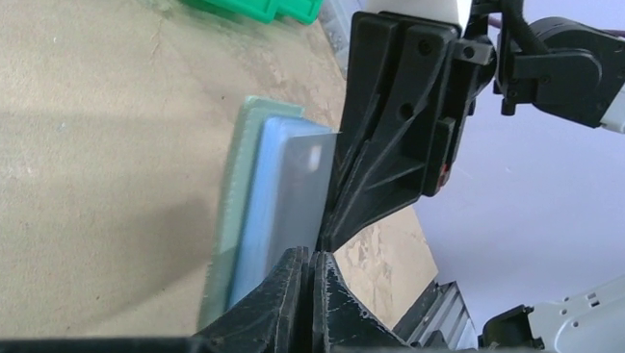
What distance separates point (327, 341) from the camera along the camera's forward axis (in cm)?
6.9

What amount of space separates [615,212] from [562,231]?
81 mm

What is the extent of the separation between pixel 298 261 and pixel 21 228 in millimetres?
149

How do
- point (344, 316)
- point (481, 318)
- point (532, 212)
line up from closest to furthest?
point (344, 316), point (532, 212), point (481, 318)

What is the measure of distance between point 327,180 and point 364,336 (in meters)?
0.135

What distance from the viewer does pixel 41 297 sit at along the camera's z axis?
0.193 meters

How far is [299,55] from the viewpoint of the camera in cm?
56.8

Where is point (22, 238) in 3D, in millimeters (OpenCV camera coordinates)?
(-135, 29, 197)

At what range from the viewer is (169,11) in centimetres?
36.1

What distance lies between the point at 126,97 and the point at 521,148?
628 mm

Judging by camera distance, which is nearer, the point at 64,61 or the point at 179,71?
the point at 64,61

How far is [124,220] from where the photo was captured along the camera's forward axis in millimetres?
245

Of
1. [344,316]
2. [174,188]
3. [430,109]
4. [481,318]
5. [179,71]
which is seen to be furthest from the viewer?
[481,318]

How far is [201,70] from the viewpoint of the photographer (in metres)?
0.367

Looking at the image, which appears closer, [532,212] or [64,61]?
[64,61]

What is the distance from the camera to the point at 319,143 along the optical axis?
18.4cm

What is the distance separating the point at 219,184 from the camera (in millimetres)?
328

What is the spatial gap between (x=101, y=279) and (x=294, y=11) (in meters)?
0.405

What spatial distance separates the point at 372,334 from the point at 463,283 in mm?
742

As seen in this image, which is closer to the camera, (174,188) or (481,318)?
(174,188)

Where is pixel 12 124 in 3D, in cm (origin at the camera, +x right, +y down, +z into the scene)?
(-15.0, -2.6, 21.4)

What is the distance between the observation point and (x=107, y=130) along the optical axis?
26.1 centimetres

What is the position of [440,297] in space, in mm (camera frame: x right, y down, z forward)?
(214, 202, 675)
